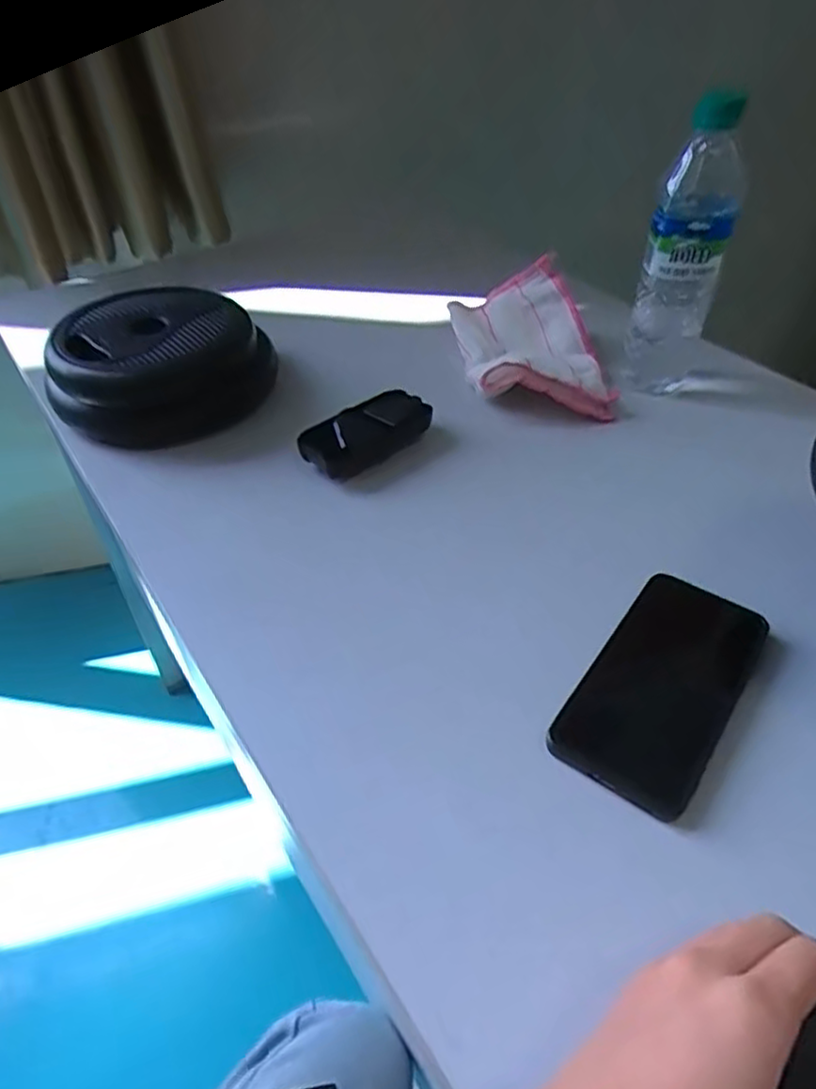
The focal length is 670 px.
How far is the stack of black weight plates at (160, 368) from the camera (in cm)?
57.4
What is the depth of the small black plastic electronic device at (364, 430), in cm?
54.4
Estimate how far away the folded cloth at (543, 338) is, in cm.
62.2
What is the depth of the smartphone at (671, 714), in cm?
37.6
